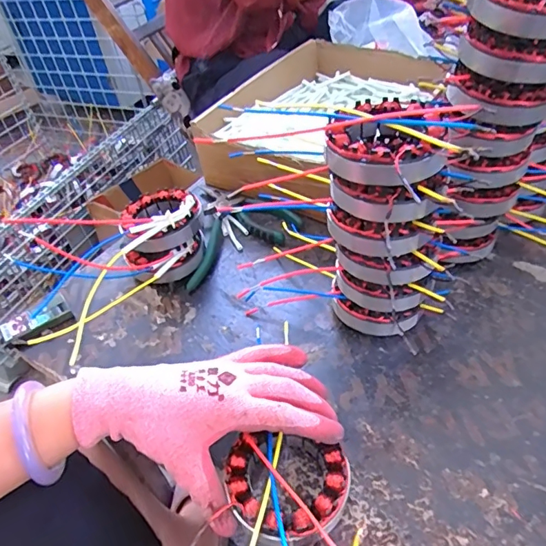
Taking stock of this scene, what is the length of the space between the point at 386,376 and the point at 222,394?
162 millimetres

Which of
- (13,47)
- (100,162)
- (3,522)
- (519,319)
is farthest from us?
(13,47)

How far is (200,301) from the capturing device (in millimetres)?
495

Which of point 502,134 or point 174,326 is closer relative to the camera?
point 502,134

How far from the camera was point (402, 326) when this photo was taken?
42.9 cm

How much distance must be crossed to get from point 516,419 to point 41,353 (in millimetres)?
430

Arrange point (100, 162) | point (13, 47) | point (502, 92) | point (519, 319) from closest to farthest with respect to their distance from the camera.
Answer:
point (502, 92), point (519, 319), point (100, 162), point (13, 47)

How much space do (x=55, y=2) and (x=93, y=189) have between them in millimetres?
529

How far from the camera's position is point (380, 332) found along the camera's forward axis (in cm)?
43.8

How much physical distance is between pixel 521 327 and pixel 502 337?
0.022 metres

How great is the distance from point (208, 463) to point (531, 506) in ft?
0.739

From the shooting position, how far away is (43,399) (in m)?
0.311

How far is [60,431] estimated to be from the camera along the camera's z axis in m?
0.306

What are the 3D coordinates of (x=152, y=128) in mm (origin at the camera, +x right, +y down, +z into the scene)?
(-339, -407, 1330)

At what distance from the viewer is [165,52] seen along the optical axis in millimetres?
1216

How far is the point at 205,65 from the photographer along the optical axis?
1037mm

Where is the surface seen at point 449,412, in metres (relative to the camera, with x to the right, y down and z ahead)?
(0.143, 0.113, 0.383)

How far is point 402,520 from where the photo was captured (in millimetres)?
328

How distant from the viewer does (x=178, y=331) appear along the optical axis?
466mm

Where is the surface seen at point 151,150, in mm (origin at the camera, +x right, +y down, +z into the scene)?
(-342, -344, 1326)

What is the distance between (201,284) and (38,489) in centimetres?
24.5

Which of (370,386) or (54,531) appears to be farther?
(370,386)

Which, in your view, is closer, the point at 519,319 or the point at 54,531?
the point at 54,531
